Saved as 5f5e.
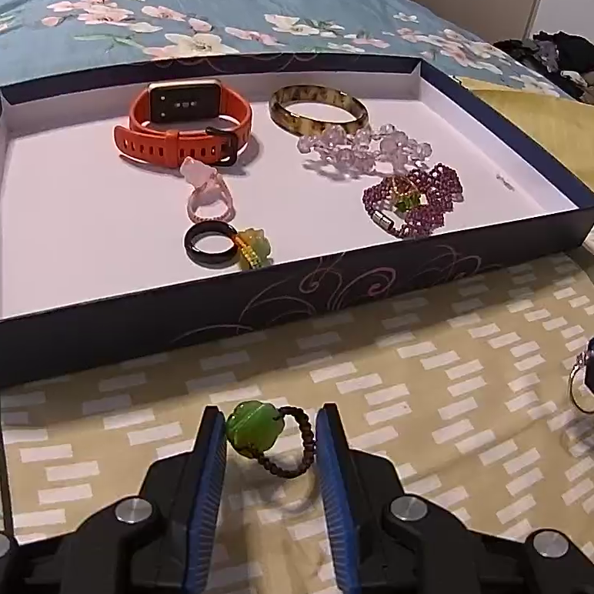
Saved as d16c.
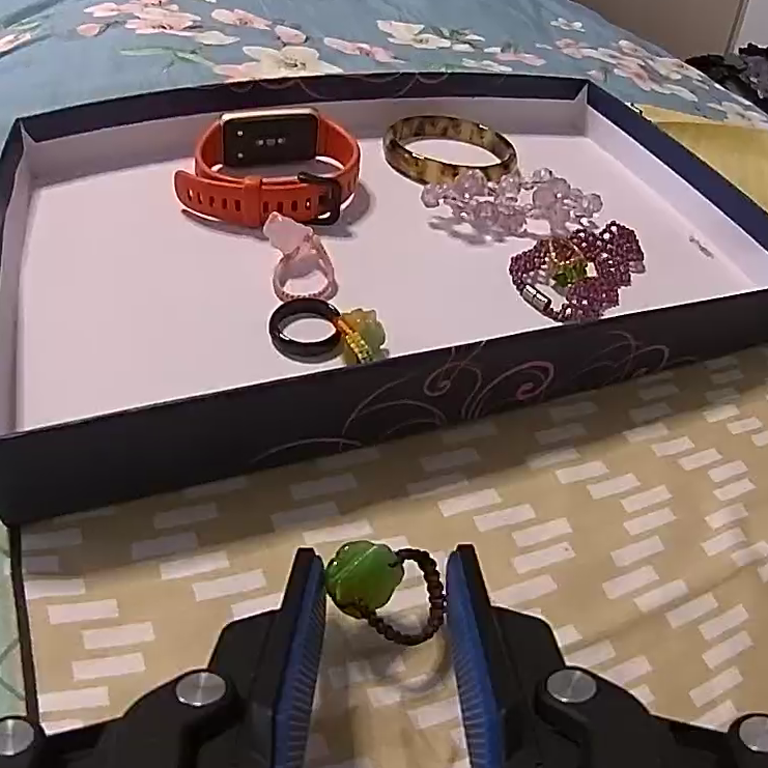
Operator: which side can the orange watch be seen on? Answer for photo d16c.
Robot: Left
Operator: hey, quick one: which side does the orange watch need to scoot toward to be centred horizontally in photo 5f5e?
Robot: Right
